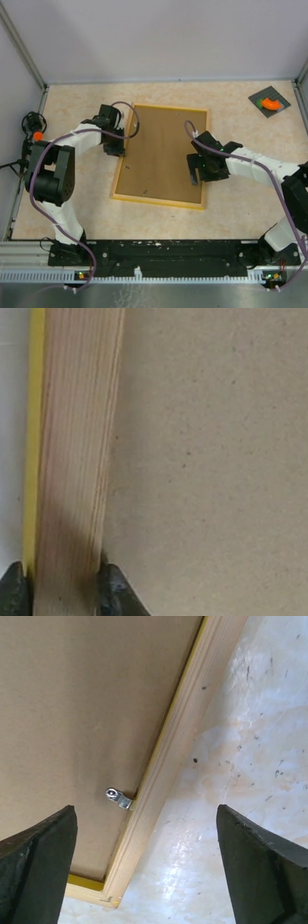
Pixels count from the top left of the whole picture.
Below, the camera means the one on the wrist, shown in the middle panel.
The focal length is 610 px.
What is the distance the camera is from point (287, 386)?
0.151 m

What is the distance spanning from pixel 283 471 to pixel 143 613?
0.216 ft

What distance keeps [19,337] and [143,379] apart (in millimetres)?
30

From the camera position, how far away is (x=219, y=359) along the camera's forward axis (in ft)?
0.472

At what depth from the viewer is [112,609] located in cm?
11.2

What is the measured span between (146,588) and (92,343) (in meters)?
0.069

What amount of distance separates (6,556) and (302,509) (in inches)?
3.09

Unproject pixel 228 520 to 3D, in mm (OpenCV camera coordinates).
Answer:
(19, 15, 163)

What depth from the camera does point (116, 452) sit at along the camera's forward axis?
0.480 feet

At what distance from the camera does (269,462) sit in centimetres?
15.9

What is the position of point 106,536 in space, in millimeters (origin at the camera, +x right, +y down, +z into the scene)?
(-12, 19, 155)

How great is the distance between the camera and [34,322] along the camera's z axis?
5.01 inches

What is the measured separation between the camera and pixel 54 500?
0.142 metres

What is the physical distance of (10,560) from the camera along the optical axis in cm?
15.1

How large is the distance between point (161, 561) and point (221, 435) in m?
0.037

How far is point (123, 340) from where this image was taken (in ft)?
0.445

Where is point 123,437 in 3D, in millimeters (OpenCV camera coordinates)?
(-8, -6, 145)
